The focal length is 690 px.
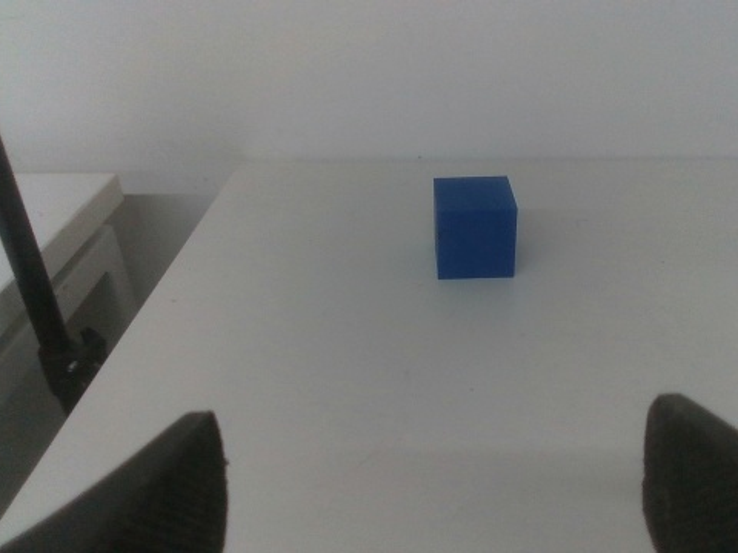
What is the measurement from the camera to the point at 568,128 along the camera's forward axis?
23.52 inches

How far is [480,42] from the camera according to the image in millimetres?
574

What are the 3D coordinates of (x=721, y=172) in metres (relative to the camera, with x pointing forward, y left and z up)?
(0.571, -0.299, 0.088)

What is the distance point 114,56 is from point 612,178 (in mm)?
443

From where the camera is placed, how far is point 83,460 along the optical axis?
1.120 ft

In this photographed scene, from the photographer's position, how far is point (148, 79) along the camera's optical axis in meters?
0.64

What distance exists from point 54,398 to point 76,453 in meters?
0.20

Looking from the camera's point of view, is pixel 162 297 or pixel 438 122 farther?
pixel 438 122

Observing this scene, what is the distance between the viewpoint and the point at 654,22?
54.4 centimetres

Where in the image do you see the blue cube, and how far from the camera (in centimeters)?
(475, 228), 42.8 centimeters

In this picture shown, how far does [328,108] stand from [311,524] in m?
0.41

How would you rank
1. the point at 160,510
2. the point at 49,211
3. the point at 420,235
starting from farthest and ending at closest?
the point at 49,211, the point at 420,235, the point at 160,510

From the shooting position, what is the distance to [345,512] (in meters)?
0.30

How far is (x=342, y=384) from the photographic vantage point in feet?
1.23

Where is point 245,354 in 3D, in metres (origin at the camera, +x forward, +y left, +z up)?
(0.406, 0.070, -0.045)

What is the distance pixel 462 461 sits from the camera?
319 mm

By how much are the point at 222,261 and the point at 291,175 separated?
0.15 metres
